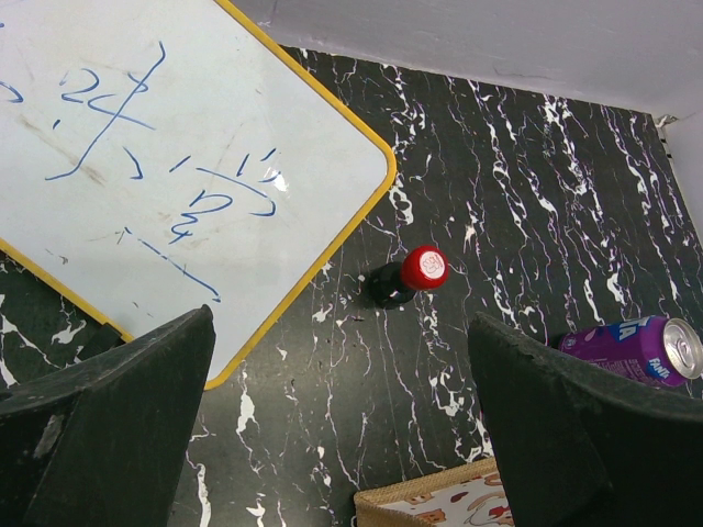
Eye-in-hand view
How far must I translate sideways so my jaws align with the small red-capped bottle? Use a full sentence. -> For the fingers to line up with the small red-capped bottle, the hand should shift 4.4 centimetres right.
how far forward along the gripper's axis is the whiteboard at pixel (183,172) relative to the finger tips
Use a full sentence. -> The gripper's remaining advance to be level with the whiteboard is 13.8 centimetres.
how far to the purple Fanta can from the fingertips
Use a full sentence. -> The purple Fanta can lies roughly 35.8 centimetres from the fingertips.
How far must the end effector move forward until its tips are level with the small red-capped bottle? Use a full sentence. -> Moving straight along its axis, the tool tip reaches the level of the small red-capped bottle after 14.9 centimetres.
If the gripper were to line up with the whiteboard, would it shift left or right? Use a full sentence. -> Measured against the claw, the whiteboard lies left.
